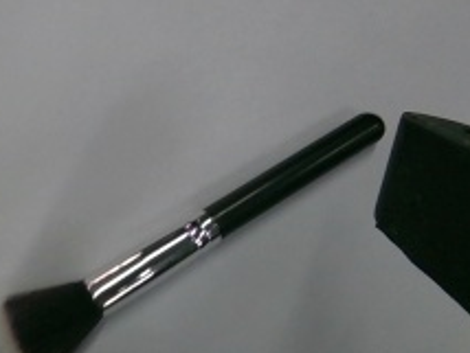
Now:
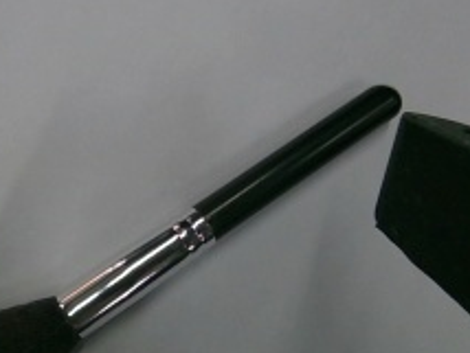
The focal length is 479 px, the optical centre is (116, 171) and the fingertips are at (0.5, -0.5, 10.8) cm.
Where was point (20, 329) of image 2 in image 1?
[54, 304]
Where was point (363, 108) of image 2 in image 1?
[351, 132]
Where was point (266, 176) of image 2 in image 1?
[267, 185]
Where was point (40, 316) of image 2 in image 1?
[70, 296]
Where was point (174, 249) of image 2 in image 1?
[184, 244]
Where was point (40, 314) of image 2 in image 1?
[70, 294]
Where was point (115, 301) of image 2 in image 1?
[132, 287]
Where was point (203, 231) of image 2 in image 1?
[210, 230]
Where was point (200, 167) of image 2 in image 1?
[210, 177]
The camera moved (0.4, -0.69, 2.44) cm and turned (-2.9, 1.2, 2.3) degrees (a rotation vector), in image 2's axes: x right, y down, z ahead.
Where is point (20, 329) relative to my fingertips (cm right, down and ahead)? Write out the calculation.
Match in image 1: (54, 304)
Lens distortion: small
Corrected for the turn = (54, 304) rotated by (2.9, -1.2, -2.3) degrees = (49, 281)
Parallax in y = 281 - 329 = -48 px
Pixels from centre = 281 - 171 = 110 px
Depth = (focal length * move down - pixels from centre * move ahead) / parallax = (479 * (-0.69) - 110 * 2.44) / (-48) = (-330.51 - 268.4) / (-48) = -598.91 / (-48) = 12.5 cm
Right of the camera = (x - centre x) * depth / focal length = (20 - 116) * 12.5 / 479 = -2.5 cm
Down from the camera = (y - centre y) * depth / focal length = (329 - 171) * 12.5 / 479 = 4.1 cm
From the fingertips = (right, down, depth) - fingertips = (-2.5, 4.1, 12.5) - (0.5, -0.5, 10.8) = (-3.0, 4.6, 1.7) cm
Would the fingertips close on that exact spot? no
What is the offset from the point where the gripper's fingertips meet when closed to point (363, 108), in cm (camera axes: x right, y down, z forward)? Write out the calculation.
Match in image 1: (351, 132)
Lens distortion: small
Corrected for the turn = (351, 132) rotated by (2.9, -1.2, -2.3) degrees = (338, 99)
Parallax in x = 338 - 363 = -25 px
Pixels from centre = 338 - 116 = 222 px
Depth = (focal length * move right - pixels from centre * move ahead) / parallax = (479 * 0.4 - 222 * 2.44) / (-25) = (191.6 - 541.68) / (-25) = -350.08 / (-25) = 14.0 cm
Right of the camera = (x - centre x) * depth / focal length = (363 - 116) * 14.0 / 479 = 7.2 cm
Down from the camera = (y - centre y) * depth / focal length = (108 - 171) * 14.0 / 479 = -1.8 cm
From the fingertips = (right, down, depth) - fingertips = (7.2, -1.8, 14.0) - (0.5, -0.5, 10.8) = (6.7, -1.3, 3.2) cm
Would the fingertips close on that exact spot? no
